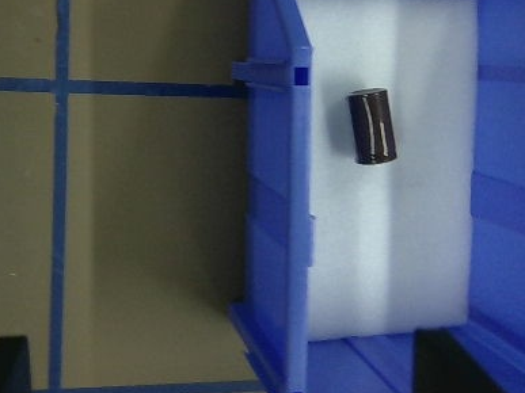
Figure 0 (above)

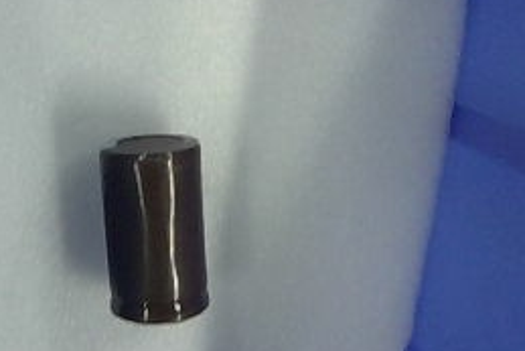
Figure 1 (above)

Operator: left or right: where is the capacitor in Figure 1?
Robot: left
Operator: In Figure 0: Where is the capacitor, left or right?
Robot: right
